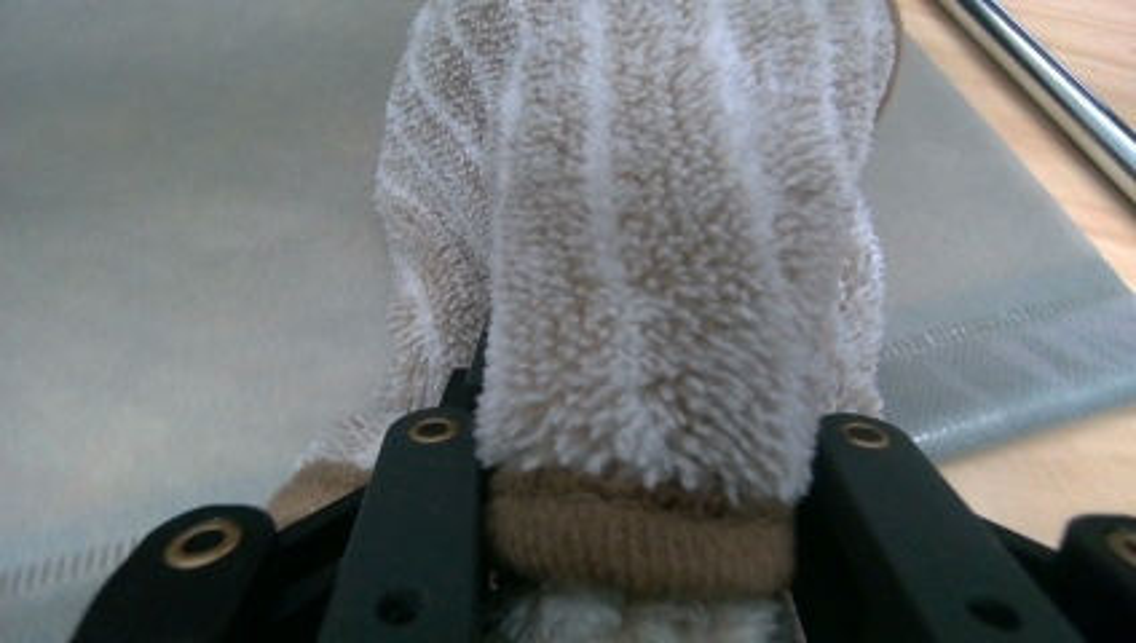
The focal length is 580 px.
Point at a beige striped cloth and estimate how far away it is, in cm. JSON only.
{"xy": [644, 269], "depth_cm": 7.4}
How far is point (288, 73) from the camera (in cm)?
16.0
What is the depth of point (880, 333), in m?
0.113
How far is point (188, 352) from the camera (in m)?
0.119
